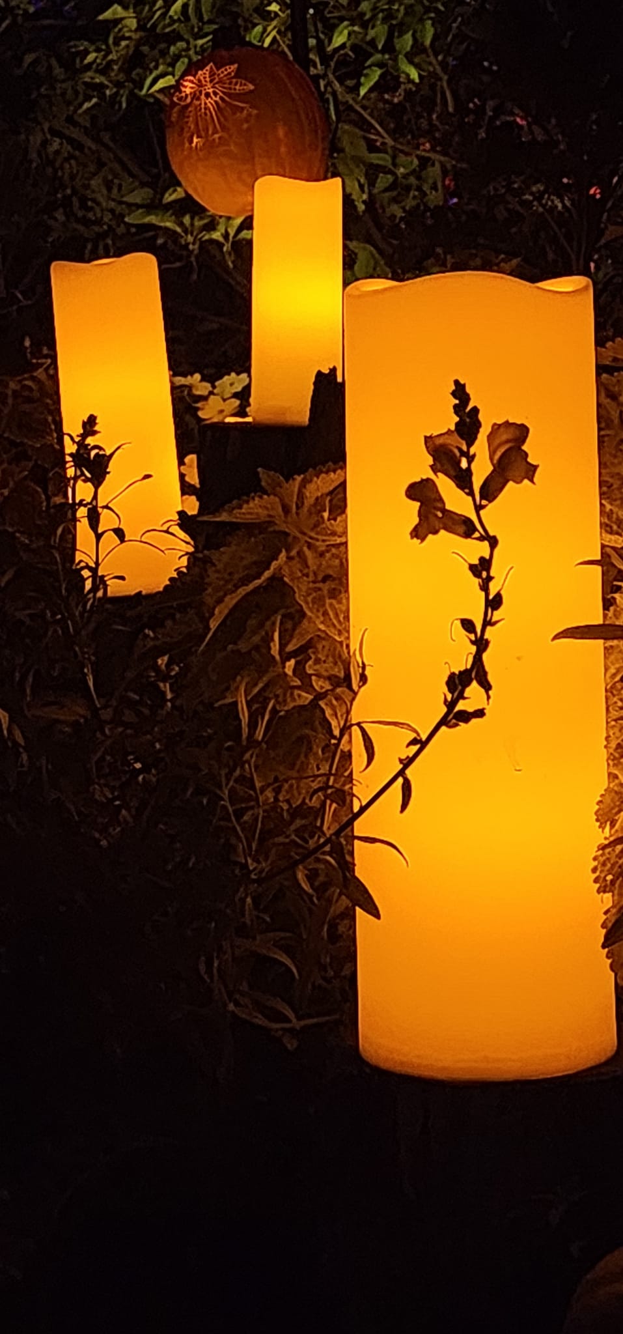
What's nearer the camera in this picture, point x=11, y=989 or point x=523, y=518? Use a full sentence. When point x=11, y=989 and point x=523, y=518 are compared by distance to the camera, the closer is point x=523, y=518.
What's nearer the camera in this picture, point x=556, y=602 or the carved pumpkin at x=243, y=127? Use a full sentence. When point x=556, y=602 and the carved pumpkin at x=243, y=127 are compared by distance to the camera, the closer is point x=556, y=602.
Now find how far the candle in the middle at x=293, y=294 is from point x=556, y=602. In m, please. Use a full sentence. Point x=556, y=602 and the candle in the middle at x=293, y=294 are 0.68 m apart.
